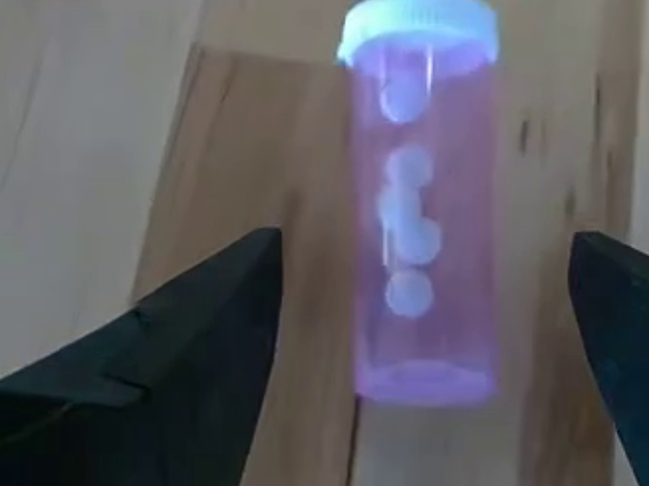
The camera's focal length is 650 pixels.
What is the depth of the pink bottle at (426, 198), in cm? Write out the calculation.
Real span ≈ 2.5 cm
Endpoints: (358, 198), (491, 198)
Apparent span = 491 - 358 = 133 px
Distance from the camera = focal length · real span / apparent span = 650 · 2.5 / 133 = 12.2 cm
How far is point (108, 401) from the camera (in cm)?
5.4
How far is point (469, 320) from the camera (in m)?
0.116
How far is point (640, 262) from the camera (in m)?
0.091
